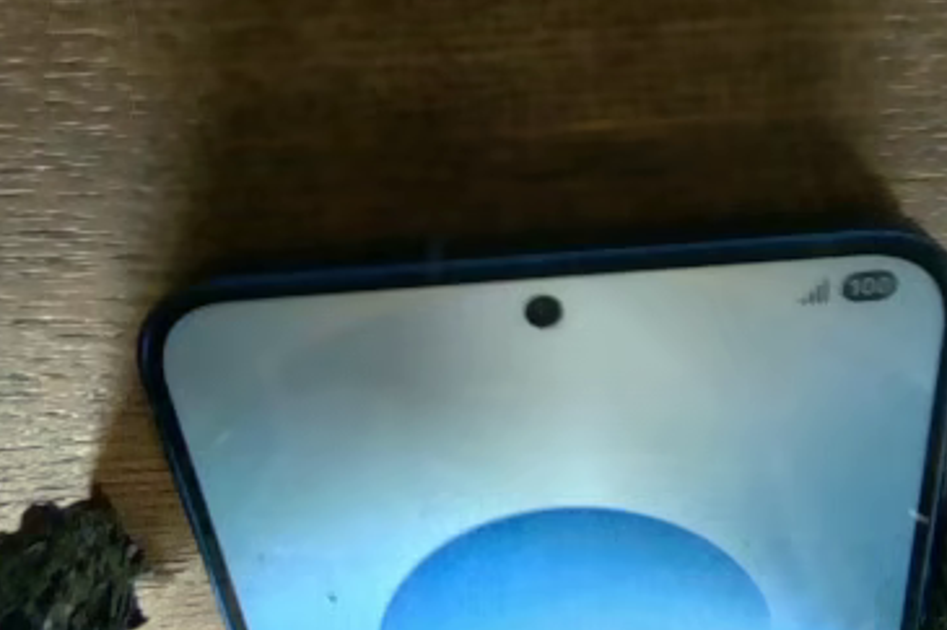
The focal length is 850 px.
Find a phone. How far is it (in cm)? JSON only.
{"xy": [561, 470], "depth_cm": 8.4}
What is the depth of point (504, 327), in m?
0.077
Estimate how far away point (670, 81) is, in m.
0.076
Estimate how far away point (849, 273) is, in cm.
7.5
